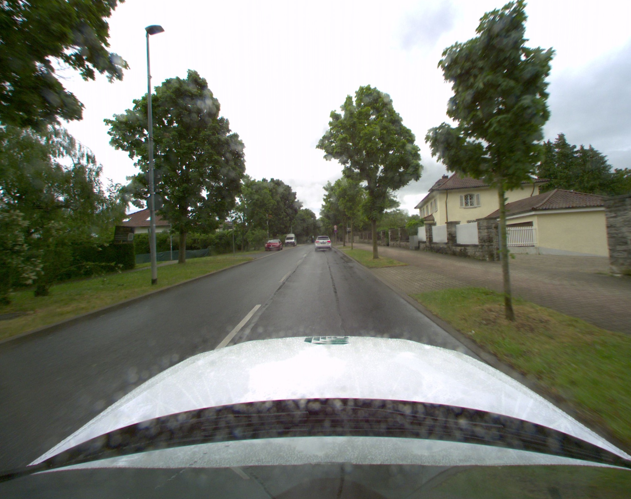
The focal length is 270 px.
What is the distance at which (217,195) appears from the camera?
17.8 metres

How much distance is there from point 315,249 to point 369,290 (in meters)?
21.4

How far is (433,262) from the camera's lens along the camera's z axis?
11544 mm

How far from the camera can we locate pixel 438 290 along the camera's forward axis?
6.22 metres

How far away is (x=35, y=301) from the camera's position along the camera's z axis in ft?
22.2

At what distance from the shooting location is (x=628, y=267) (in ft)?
20.8

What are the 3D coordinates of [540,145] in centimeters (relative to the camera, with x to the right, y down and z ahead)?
(354, -162, 406)

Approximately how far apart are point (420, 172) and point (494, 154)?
9.18 metres

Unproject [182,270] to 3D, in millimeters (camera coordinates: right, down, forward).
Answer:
(-5945, 909, 12323)

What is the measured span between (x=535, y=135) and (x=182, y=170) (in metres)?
18.1

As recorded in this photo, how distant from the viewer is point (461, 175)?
502 cm

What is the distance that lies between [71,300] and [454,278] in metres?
9.95

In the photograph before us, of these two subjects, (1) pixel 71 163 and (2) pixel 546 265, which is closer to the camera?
(2) pixel 546 265

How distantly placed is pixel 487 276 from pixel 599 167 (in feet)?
174

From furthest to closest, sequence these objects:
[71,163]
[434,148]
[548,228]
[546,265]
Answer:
[548,228] → [71,163] → [546,265] → [434,148]

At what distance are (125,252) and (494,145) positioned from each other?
71.1 ft

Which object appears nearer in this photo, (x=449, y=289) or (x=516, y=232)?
(x=449, y=289)

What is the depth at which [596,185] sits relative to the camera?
132 ft

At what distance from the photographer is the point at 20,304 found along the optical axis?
6639 millimetres

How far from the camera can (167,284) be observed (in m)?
8.78

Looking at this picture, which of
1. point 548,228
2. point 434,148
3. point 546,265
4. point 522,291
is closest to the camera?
point 434,148

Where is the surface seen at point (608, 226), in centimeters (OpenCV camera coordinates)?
(755, -58, 670)

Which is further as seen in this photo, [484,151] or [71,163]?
[71,163]
